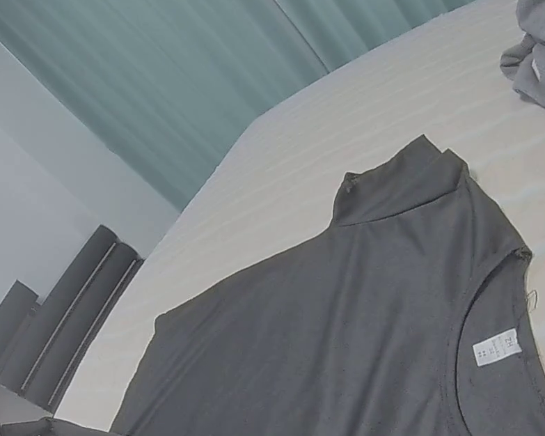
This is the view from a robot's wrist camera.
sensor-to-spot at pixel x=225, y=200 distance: 0.97 meters
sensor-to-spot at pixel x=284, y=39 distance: 1.75 meters
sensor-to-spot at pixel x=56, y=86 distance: 2.36 meters
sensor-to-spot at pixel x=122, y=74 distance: 2.27 meters
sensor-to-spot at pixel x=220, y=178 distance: 1.23 meters
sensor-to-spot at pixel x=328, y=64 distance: 1.73 meters
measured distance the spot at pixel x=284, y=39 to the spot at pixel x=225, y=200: 1.15 meters
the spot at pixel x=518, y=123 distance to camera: 0.37 meters
